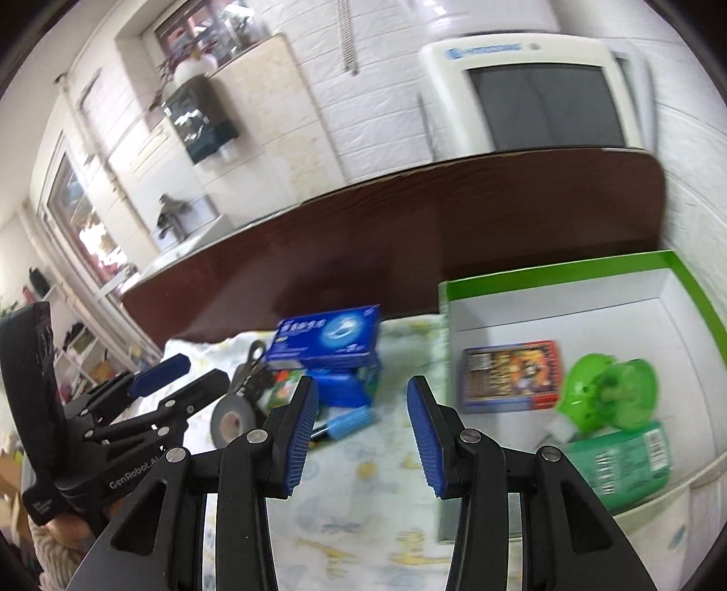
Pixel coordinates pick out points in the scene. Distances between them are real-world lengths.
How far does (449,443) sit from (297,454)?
0.05m

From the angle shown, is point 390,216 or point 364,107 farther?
point 364,107

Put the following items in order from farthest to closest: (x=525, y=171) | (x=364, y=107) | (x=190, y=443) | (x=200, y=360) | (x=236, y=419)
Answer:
(x=364, y=107) → (x=200, y=360) → (x=190, y=443) → (x=236, y=419) → (x=525, y=171)

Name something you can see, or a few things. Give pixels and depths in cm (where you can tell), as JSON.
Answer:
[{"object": "light blue tube", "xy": [350, 421], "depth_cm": 23.8}, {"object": "white CRT monitor", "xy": [536, 91]}, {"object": "blue box", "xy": [327, 337], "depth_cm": 24.2}, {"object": "green packet", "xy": [623, 459]}, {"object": "green-rimmed box", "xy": [559, 268], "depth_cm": 20.1}, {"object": "red-and-blue card pack", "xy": [509, 371], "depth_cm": 20.7}]

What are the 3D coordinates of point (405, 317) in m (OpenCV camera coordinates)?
(0.047, 0.007, 0.296)

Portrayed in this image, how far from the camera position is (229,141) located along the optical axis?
1.995 ft

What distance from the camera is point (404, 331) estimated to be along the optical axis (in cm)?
29.5

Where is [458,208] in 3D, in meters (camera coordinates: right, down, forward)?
(0.077, -0.081, 0.204)

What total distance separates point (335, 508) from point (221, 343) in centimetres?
28.9

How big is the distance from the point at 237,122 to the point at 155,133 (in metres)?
0.36

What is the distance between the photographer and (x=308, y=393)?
0.10 meters

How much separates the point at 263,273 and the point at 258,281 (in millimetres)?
16

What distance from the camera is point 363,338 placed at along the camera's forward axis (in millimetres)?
225

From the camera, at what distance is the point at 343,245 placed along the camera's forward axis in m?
0.25

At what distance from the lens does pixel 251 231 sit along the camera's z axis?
256mm

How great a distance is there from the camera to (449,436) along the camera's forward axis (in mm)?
76

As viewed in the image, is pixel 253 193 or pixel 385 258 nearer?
pixel 385 258

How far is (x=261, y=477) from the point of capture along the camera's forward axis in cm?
6.3
